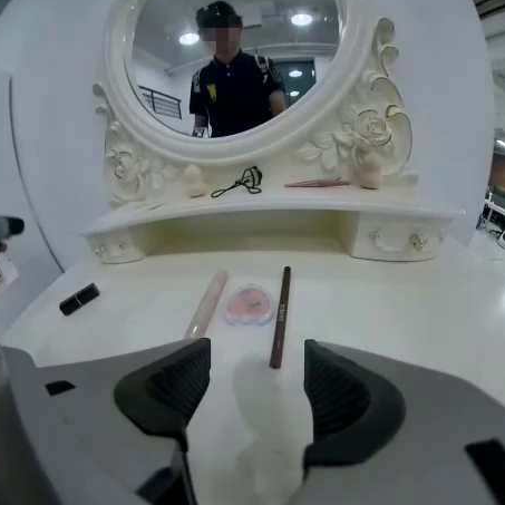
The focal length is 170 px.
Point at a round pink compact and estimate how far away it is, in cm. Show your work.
Location: (250, 303)
Edges: (227, 304), (273, 306)
Apparent size = √((273 − 227)² + (306 − 304)²) = 46 px
Physical size ≈ 4.9 cm
Distance = focal length × physical size ÷ apparent size = 170 × 4.9 ÷ 46 = 18.1 cm
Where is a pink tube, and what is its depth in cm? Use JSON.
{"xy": [205, 303], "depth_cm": 17.9}
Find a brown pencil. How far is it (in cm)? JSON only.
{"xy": [281, 317], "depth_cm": 15.6}
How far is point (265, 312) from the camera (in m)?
0.167
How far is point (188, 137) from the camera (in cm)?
26.4
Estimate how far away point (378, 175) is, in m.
0.216
